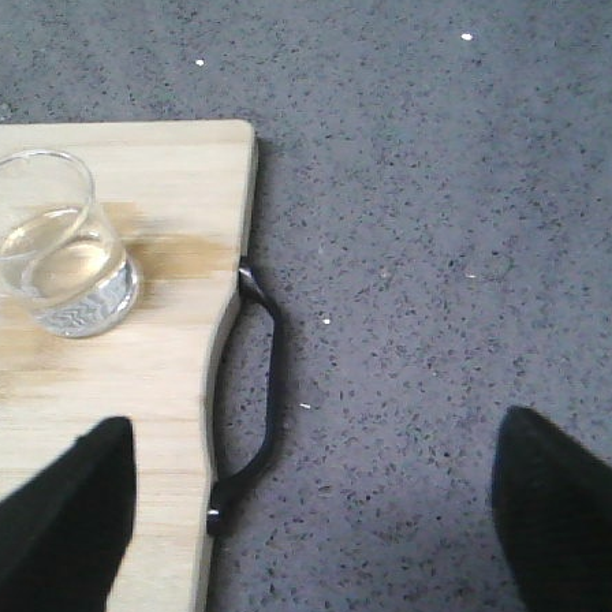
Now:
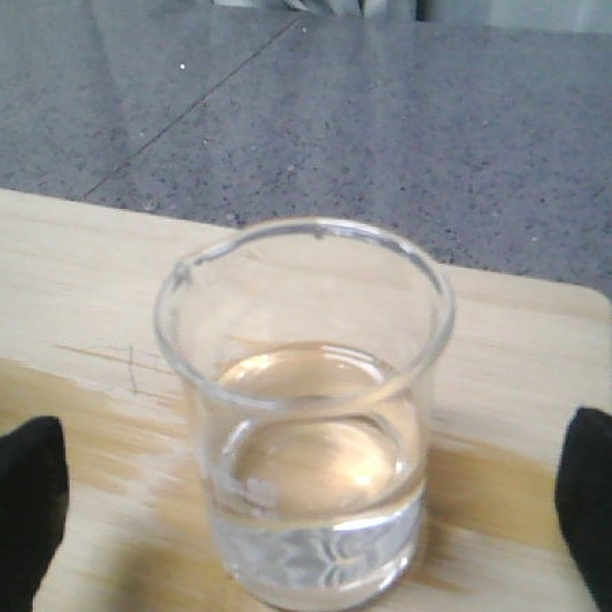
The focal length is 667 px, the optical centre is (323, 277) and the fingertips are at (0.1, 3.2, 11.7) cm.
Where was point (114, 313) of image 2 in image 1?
out of view
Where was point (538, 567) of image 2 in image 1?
[197, 286]
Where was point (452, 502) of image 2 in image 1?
[156, 268]
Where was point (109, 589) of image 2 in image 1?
out of view
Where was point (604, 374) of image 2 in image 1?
[242, 177]
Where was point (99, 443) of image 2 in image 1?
out of view
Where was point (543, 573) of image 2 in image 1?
[199, 288]
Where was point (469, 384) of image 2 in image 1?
[166, 202]
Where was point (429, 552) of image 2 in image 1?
[144, 295]
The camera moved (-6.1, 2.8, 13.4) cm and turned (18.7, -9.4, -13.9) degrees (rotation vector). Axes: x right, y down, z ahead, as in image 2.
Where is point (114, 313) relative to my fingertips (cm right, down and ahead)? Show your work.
Match in image 1: out of view, so can't triangulate
Depth ≈ 20.6 cm
Right of the camera = (x - centre x) · depth / focal length = (114 - 323) · 20.6 / 667 = -6.5 cm
Down from the camera = (y - centre y) · depth / focal length = (313 - 277) · 20.6 / 667 = 1.1 cm
From the fingertips = (right, down, depth) - fingertips = (-6.5, 1.1, 20.6) - (0.1, 3.2, 11.7) = (-6.6, -2.1, 8.9) cm
Between the fingers? no
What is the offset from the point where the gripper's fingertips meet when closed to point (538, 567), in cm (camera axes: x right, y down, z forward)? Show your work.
Match in image 1: (197, 286)
Lens distortion: small
Without the rotation = (197, 286) rotated by (-18.7, 9.4, 13.9) degrees = (278, 490)
Parallax in x = 278 - 538 = -260 px
Pixels from centre = 278 - 323 = -45 px
Depth = (focal length · move right - pixels from centre · move ahead) / parallax = (667 · (-6.1) - (-45) · 13.4) / (-260) = (-4068.7 - (-603)) / (-260) = -3465.7 / (-260) = 13.3 cm
Right of the camera = (x - centre x) · depth / focal length = (538 - 323) · 13.3 / 667 = 4.3 cm
Down from the camera = (y - centre y) · depth / focal length = (567 - 277) · 13.3 / 667 = 5.8 cm
From the fingertips = (right, down, depth) - fingertips = (4.3, 5.8, 13.3) - (0.1, 3.2, 11.7) = (4.2, 2.6, 1.6) cm
Between the fingers? no
